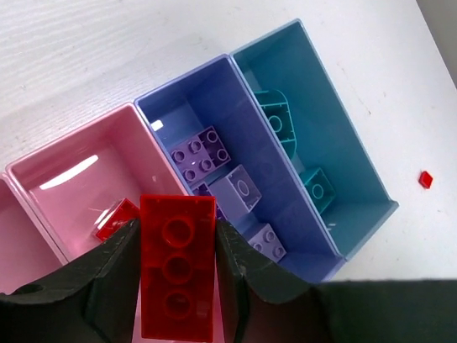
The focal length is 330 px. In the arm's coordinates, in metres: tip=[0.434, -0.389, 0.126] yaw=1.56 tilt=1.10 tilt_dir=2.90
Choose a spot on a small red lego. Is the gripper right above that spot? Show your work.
Small red lego: at (177, 223)
Where the gripper would land: (177, 226)
Offset right in the image ≈ -0.006 m
Offset up in the image ≈ 0.000 m
Image right, in the arm's axes = (cos(yaw), sin(yaw)) = (cos(1.56), sin(1.56)) = (0.011, 1.000)
Image up, in the arm's axes = (-sin(yaw), cos(yaw)) = (-1.000, 0.011)
Move = offset right × image right + offset up × image up = -0.006 × (0.011, 1.000) + 0.000 × (-1.000, 0.011) = (0.000, -0.006) m
Goal = tip + move = (0.434, -0.389) + (0.000, -0.006) = (0.434, -0.395) m
Distance to move = √(0.000² + (-0.006)²) = 0.006 m
Lined up (within 0.02 m)? 0.006 < 0.02, so yes
